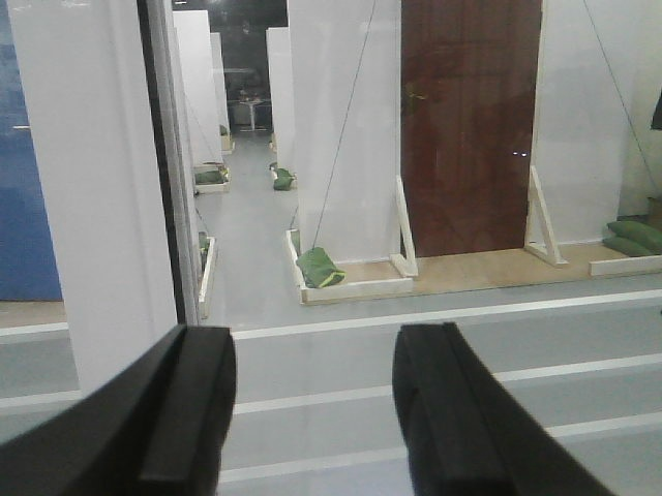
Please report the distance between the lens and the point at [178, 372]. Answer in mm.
Around 94 mm.
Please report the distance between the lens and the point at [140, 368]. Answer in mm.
Around 93 mm.
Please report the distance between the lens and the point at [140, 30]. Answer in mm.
Around 325 mm.
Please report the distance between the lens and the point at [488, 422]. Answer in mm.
Around 80 mm.
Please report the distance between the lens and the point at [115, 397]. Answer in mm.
Around 83 mm.
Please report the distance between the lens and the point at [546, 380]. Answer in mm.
Around 430 mm.
